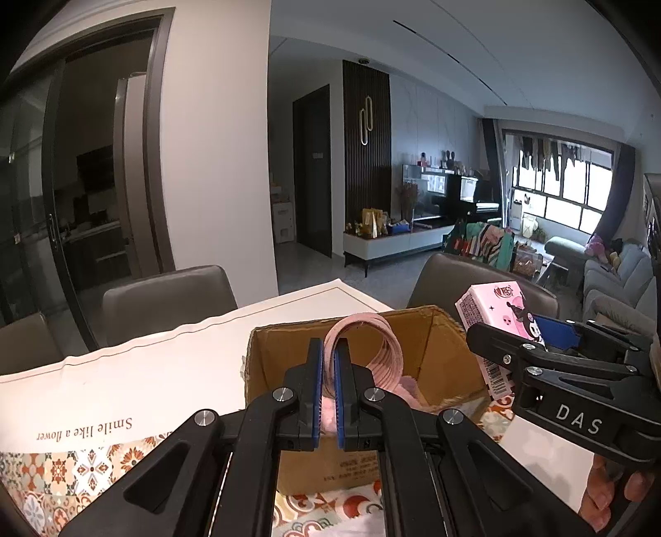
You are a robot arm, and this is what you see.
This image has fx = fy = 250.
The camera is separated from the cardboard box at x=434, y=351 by 30.9 centimeters.
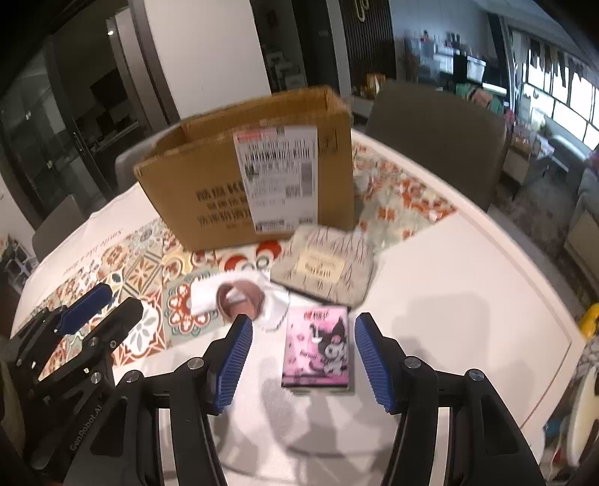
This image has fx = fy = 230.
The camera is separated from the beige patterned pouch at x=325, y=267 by 23.3 centimeters.
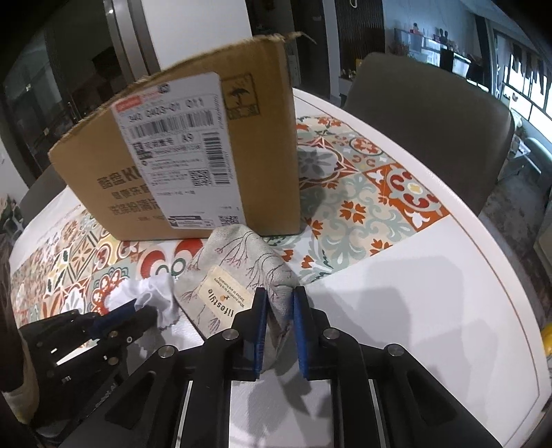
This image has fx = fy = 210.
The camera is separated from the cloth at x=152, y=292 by 15.3 centimeters.
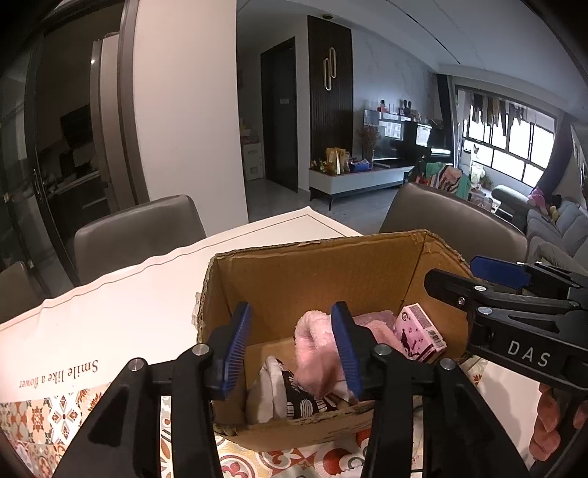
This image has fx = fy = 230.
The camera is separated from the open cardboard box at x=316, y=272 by 21.8 centimeters.
